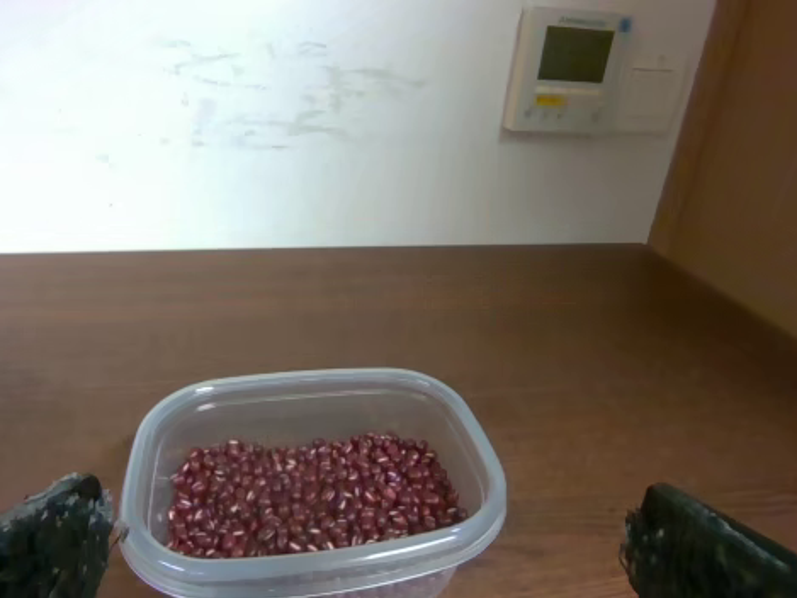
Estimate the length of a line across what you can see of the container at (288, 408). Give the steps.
True size: about 16.1 cm
Edges: (123, 490), (505, 490)
Size in the image = 505 - 123 = 382 px
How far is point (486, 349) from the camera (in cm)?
47.7
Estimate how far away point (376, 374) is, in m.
0.301
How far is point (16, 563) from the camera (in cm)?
7.1
